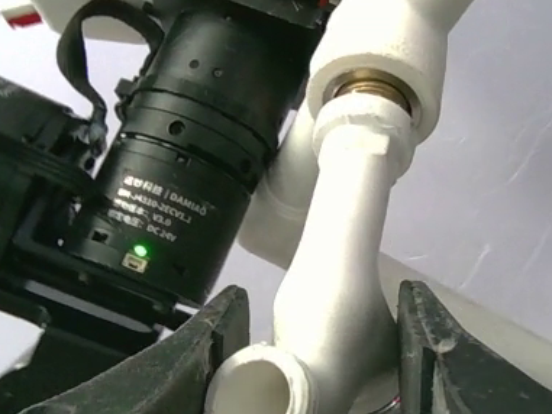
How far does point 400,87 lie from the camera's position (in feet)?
0.55

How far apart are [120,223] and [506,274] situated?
0.52m

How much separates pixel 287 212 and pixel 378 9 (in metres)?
0.10

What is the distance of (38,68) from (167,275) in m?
0.45

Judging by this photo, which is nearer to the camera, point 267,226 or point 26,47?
point 267,226

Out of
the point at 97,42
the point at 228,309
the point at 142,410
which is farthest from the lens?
the point at 97,42

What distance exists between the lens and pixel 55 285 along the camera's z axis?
0.734 feet

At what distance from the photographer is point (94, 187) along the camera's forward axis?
226mm

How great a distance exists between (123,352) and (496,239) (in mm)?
510

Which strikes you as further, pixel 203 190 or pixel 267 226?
pixel 267 226

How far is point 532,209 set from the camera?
648 millimetres

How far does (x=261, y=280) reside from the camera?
0.60 m

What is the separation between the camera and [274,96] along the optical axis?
240 mm

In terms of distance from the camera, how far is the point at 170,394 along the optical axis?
85mm

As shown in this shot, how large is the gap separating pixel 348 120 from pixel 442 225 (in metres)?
0.50

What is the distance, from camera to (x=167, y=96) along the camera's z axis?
9.10 inches

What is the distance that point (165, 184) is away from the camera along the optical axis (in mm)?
221

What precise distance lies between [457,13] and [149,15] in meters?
0.14

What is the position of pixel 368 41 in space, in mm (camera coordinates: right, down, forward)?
(25, -44, 166)

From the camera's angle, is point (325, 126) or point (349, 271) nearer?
point (349, 271)

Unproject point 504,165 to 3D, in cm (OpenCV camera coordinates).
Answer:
(24.5, -4.4, 64.8)

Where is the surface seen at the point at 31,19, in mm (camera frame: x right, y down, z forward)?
(-105, -81, 289)

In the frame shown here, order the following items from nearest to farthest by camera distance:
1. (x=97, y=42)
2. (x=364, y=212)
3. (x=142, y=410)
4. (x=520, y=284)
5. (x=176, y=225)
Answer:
(x=142, y=410), (x=364, y=212), (x=176, y=225), (x=97, y=42), (x=520, y=284)
